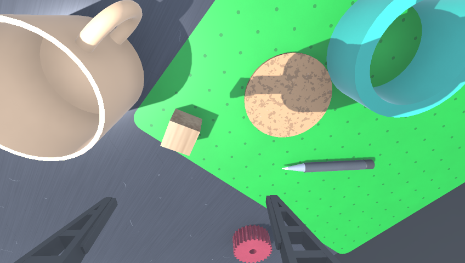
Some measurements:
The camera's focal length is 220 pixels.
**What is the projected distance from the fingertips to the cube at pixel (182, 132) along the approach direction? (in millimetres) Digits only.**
90

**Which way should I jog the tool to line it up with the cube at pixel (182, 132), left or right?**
left

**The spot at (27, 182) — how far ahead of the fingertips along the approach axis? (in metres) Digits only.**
0.12

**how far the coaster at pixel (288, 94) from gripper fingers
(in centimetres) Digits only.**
14

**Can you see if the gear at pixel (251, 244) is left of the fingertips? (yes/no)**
no

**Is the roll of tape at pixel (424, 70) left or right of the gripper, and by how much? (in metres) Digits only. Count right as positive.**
+0.20

